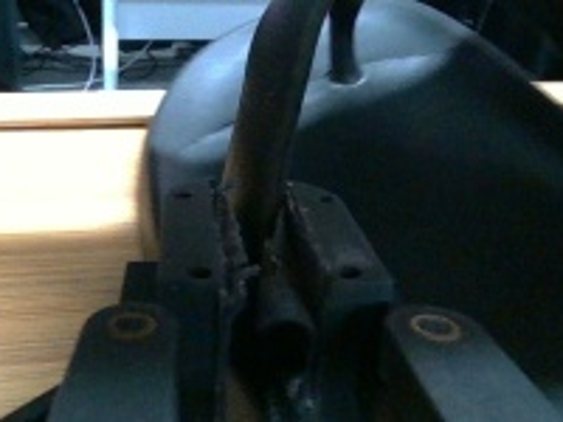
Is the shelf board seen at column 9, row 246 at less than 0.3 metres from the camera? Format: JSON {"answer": true}
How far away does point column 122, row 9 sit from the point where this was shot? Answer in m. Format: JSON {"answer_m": 1.625}
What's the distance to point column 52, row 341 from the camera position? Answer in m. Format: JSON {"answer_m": 0.138}
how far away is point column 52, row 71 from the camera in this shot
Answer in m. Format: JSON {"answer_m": 1.944}
